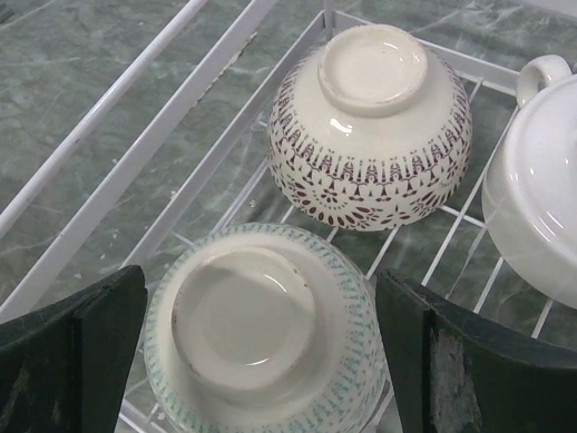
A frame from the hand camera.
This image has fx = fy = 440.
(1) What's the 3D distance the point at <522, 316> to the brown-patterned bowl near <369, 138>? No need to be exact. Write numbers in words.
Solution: One hundred forty-two millimetres
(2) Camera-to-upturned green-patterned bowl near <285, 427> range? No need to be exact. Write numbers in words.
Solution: One hundred fifty-five millimetres
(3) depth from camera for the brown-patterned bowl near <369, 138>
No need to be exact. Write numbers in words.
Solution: Two hundred millimetres
